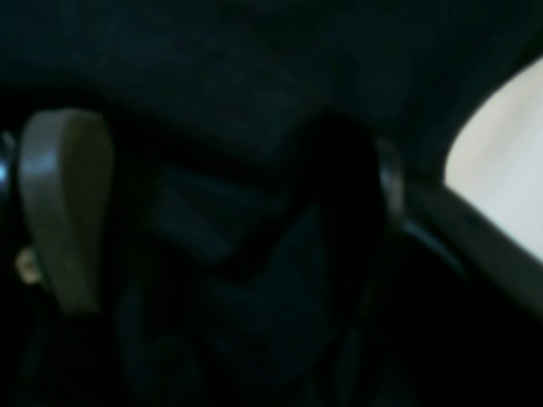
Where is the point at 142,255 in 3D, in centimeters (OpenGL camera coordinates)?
(-3.1, -1.3, -11.3)

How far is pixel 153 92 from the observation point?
0.11m

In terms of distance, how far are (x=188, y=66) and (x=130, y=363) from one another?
2.89 inches

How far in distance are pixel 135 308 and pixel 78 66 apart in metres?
0.06

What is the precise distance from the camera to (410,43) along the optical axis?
0.410 feet

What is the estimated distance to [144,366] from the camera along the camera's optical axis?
0.373 feet

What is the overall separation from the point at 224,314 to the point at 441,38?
8.8 cm

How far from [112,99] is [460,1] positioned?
0.09 m

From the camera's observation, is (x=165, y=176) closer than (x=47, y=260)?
No

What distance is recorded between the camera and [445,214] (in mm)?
83

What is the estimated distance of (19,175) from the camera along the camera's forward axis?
7.6 centimetres

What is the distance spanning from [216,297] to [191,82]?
53 millimetres

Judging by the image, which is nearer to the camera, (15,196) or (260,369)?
(15,196)

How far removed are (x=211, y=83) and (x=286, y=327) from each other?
2.45 inches

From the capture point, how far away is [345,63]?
0.405ft

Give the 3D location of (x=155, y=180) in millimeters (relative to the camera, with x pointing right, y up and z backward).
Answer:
(-29, 6, -116)

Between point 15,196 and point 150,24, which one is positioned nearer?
point 15,196

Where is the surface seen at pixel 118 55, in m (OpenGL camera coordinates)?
(-0.038, 0.036, -0.112)

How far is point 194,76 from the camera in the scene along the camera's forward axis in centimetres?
11.5

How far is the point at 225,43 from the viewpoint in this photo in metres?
0.12

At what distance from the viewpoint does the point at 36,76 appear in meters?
0.11
